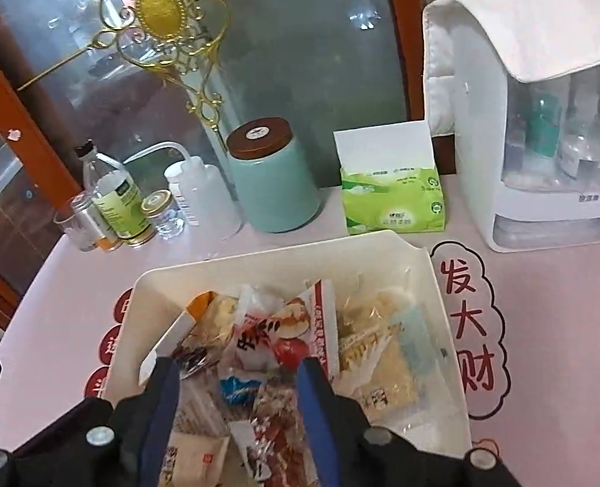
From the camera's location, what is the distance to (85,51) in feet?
1.35

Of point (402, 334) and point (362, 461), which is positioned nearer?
point (362, 461)

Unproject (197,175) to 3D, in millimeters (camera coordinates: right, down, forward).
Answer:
(-132, -90, 458)

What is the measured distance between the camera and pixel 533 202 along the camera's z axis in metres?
0.32

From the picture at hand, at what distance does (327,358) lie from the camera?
30.5 cm

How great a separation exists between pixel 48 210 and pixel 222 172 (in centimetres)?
50.7

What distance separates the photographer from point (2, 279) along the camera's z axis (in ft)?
2.97

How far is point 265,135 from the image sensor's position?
439 millimetres

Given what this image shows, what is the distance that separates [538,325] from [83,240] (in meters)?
0.71

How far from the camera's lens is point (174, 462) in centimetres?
24.6

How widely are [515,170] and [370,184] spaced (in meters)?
0.18

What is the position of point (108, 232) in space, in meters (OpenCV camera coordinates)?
(-0.319, -0.022, 0.552)

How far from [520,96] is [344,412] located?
0.32m

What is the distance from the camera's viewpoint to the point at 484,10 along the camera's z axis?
0.730 feet

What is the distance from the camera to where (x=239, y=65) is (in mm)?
454

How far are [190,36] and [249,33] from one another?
0.08 meters

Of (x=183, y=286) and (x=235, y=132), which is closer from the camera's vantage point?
(x=183, y=286)

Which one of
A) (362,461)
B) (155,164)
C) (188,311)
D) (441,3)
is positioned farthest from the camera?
(155,164)

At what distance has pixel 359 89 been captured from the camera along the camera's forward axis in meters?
0.48

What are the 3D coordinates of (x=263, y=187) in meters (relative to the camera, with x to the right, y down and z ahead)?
(-0.044, -0.071, 0.452)

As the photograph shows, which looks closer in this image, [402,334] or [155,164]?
[402,334]

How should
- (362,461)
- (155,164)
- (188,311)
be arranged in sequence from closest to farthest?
(362,461) < (188,311) < (155,164)

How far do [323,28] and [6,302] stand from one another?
4.357 feet
